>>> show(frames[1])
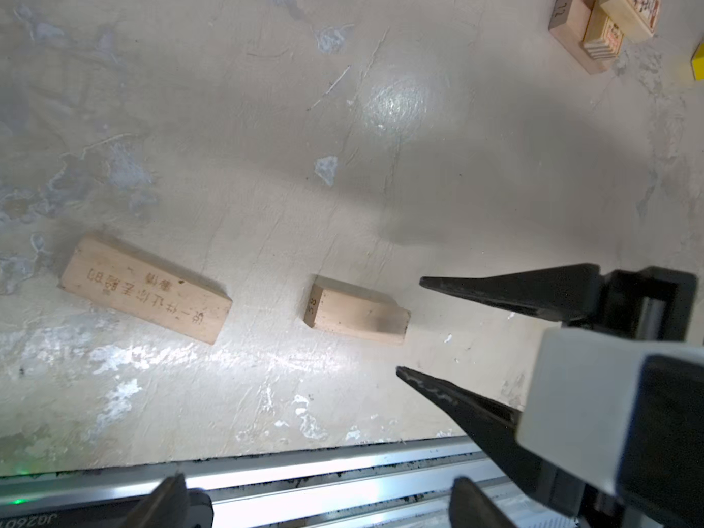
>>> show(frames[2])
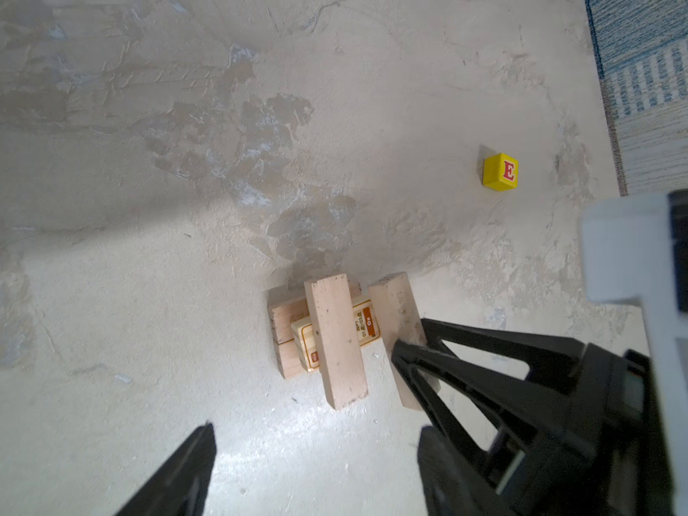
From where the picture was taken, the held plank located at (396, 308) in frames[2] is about 180 mm away.
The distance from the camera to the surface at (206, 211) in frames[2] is 196 mm.
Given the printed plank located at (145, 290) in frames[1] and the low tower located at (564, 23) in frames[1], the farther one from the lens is the low tower.
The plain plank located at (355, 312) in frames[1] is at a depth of 223 mm.
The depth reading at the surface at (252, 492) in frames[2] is 210 mm.
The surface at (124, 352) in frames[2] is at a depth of 173 mm.
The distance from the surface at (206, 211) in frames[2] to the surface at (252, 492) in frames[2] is 194 mm.
